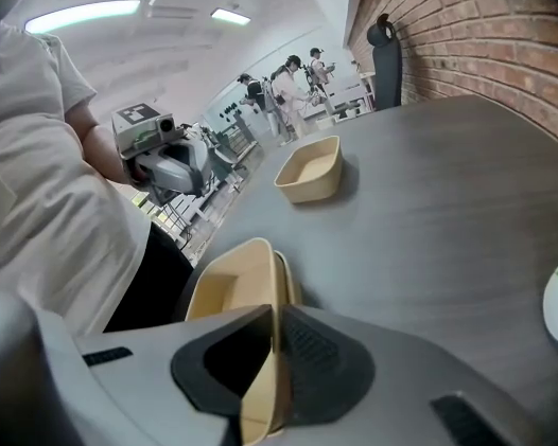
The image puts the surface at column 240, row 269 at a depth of 0.197 m.
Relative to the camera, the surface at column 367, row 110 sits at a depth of 1.264 m.
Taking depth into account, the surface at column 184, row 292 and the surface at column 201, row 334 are 0.313 m apart.
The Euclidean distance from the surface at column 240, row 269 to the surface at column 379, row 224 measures 0.184 m.
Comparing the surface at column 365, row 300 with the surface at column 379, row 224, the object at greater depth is the surface at column 379, row 224.
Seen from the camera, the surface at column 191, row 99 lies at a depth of 3.221 m.
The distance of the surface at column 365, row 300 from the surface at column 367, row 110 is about 1.810 m.
